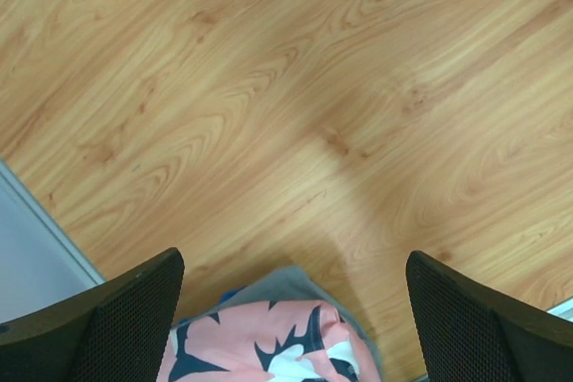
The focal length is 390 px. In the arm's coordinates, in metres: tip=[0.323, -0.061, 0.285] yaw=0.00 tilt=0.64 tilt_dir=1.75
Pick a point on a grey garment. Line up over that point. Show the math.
Grey garment: pixel (288, 283)
Going straight down, the gripper lands at: (329, 164)
Gap right in the image: about -0.036 m
Gap up in the image: about -0.117 m
Image right, in the arm's axes = (cos(yaw), sin(yaw)) = (cos(0.00), sin(0.00)) = (1.000, 0.000)
Image up, in the arm's axes = (-sin(yaw), cos(yaw)) = (0.000, 1.000)
Move = gap right * image right + gap up * image up = -0.036 * (1.000, 0.000) + (-0.117) * (0.000, 1.000) = (-0.036, -0.117) m
Goal = tip + move = (0.323, -0.061) + (-0.036, -0.117) = (0.287, -0.178) m
Distance to move = sqrt((-0.036)^2 + (-0.117)^2) = 0.122 m
Lined up before the move (within 0.02 m)? 0.122 >= 0.02, so no
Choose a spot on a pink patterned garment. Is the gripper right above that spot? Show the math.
Pink patterned garment: pixel (261, 371)
Going straight down, the gripper lands at: (329, 164)
Gap right in the image: about -0.051 m
Gap up in the image: about -0.178 m
Image right, in the arm's axes = (cos(yaw), sin(yaw)) = (cos(0.00), sin(0.00)) = (1.000, 0.000)
Image up, in the arm's axes = (-sin(yaw), cos(yaw)) = (0.000, 1.000)
Move = gap right * image right + gap up * image up = -0.051 * (1.000, 0.000) + (-0.178) * (0.000, 1.000) = (-0.051, -0.178) m
Goal = tip + move = (0.323, -0.061) + (-0.051, -0.178) = (0.272, -0.239) m
Distance to move = sqrt((-0.051)^2 + (-0.178)^2) = 0.185 m
Lined up (within 0.02 m)? 0.185 >= 0.02, so no
